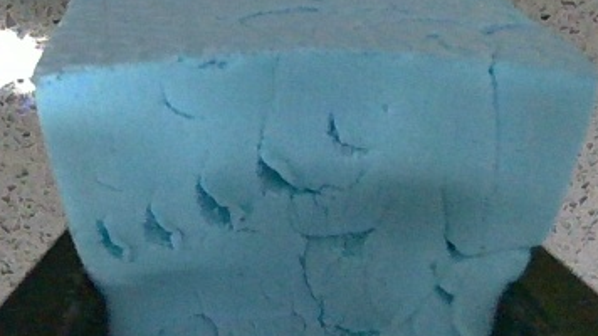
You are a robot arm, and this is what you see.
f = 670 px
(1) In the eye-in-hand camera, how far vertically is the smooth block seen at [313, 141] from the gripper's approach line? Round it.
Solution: 1 inch up.
